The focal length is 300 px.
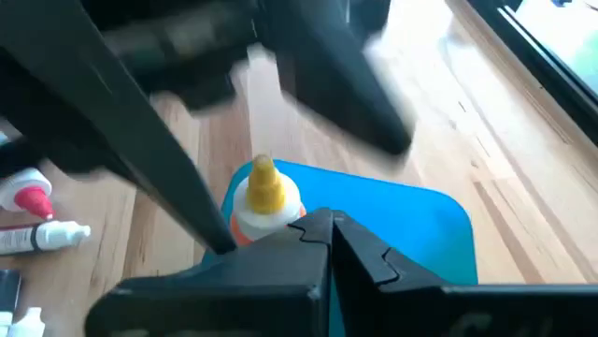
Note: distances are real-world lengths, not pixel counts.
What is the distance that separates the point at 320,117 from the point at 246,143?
17.3cm

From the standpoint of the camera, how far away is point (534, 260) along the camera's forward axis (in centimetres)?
21.7

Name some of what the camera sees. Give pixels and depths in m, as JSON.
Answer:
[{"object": "orange-yellow dropper bottle", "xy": [264, 198], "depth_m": 0.103}, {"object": "teal tub", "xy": [402, 225], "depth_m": 0.152}]

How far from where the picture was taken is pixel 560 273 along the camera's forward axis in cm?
21.3

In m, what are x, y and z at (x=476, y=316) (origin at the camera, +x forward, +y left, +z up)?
(0.036, -0.021, -0.018)

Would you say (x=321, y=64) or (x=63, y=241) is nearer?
(x=321, y=64)

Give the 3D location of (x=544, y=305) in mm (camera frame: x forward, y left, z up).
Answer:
(35, -28, -16)

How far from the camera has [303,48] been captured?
3.37 inches

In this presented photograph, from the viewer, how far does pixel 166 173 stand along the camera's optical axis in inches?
2.57

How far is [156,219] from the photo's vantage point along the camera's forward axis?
0.706 ft

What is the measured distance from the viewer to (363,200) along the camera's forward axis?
0.158 meters

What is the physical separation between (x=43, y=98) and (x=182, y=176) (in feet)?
0.153

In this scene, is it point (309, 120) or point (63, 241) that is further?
point (309, 120)

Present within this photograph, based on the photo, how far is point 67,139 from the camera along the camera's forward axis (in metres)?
0.089

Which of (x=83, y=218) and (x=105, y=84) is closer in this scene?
(x=105, y=84)

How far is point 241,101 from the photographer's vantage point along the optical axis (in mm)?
287

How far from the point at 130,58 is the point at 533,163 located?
0.313 m

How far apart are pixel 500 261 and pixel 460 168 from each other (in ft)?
0.263
